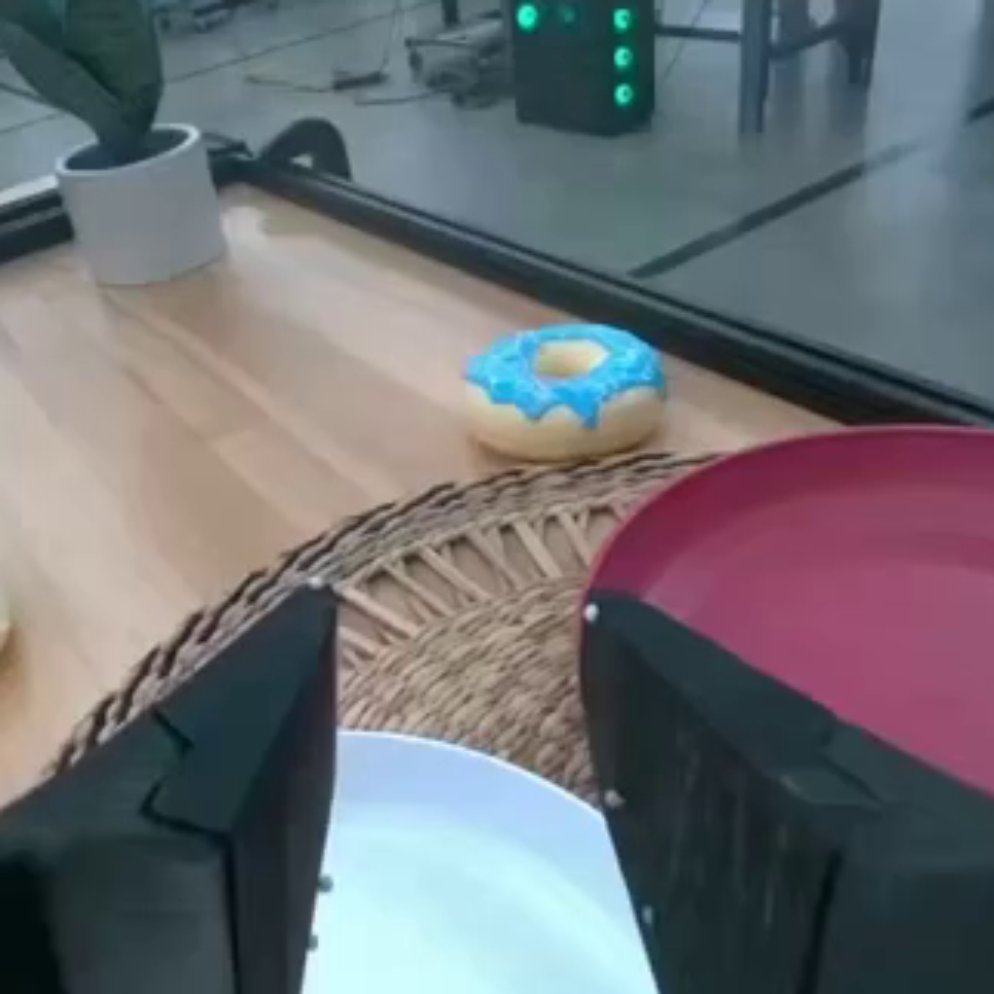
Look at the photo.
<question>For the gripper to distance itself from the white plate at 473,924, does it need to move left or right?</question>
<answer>left</answer>
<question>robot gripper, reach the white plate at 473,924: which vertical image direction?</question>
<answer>down</answer>
